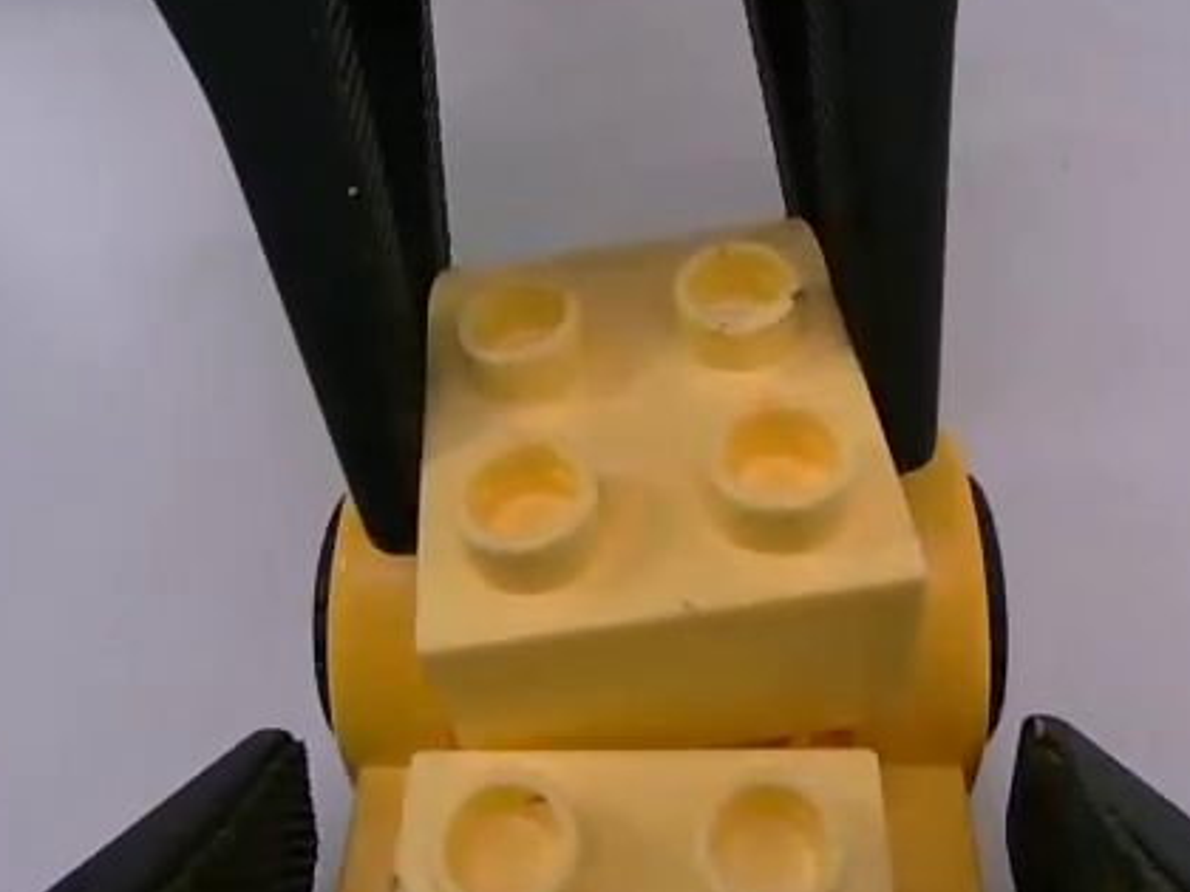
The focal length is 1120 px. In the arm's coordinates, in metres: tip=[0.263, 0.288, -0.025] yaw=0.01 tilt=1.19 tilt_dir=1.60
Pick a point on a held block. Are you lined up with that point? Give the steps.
Held block: at (655, 511)
Spot straight below the gripper: (654, 788)
Error right in the picture ≈ 0.002 m
Error up in the picture ≈ 0.005 m
Picture right, in the arm's axes = (cos(yaw), sin(yaw)) = (cos(0.01), sin(0.01)) = (1.000, 0.010)
Picture up, in the arm's axes = (-sin(yaw), cos(yaw)) = (-0.010, 1.000)
Move = error right × picture right + error up × picture up = 0.002 × (1.000, 0.010) + 0.005 × (-0.010, 1.000) = (0.002, 0.005) m
New position = tip + move = (0.263, 0.288) + (0.002, 0.005) = (0.265, 0.293) m
Length of the move = √(0.002² + 0.005²) = 0.005 m
Lined up (within 0.02 m)? 0.005 < 0.02, so yes
